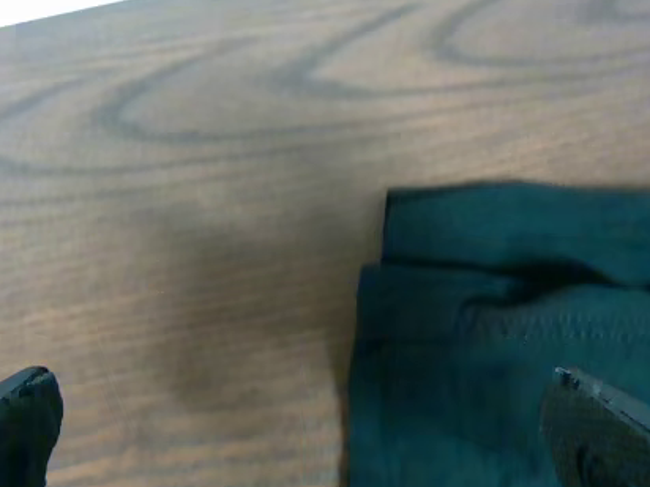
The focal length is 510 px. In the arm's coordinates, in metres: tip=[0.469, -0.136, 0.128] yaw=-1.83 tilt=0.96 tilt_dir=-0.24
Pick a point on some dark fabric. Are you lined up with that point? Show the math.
Dark fabric: pixel (635, 286)
Going straight down, the gripper lands at: (312, 453)
Gap right in the image ~ 0.150 m
Gap up in the image ~ 0.071 m
Image right, in the arm's axes = (cos(yaw), sin(yaw)) = (cos(-1.83), sin(-1.83)) = (-0.256, -0.967)
Image up, in the arm's axes = (-sin(yaw), cos(yaw)) = (0.967, -0.256)
Move = gap right * image right + gap up * image up = 0.150 * (-0.256, -0.967) + 0.071 * (0.967, -0.256) = (0.030, -0.163) m
Target = tip + move = (0.469, -0.136) + (0.030, -0.163) = (0.499, -0.299) m
Distance to move = sqrt(0.030**2 + (-0.163)**2) = 0.166 m
Lined up (within 0.02 m)? 0.166 >= 0.02, so no
